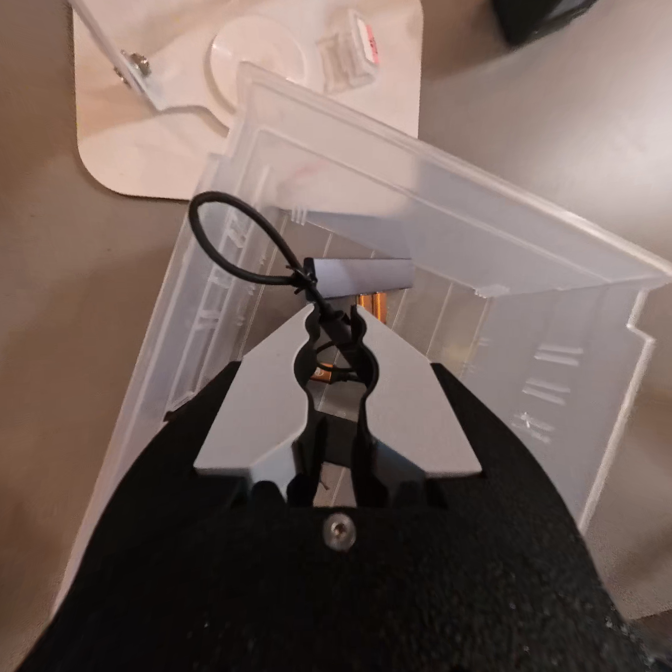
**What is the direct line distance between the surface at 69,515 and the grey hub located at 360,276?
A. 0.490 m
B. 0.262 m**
B

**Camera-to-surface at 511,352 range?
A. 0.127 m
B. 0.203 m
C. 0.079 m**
B

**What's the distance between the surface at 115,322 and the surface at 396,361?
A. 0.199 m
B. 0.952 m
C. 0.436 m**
A

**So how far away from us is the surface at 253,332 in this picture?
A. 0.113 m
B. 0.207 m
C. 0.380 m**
B

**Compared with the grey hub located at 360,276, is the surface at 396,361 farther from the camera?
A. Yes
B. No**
B

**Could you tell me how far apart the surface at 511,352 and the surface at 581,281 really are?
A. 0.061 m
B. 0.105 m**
A

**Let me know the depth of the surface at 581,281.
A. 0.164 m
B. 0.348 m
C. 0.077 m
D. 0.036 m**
A

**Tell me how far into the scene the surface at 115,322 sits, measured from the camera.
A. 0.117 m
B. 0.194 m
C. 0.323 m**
B

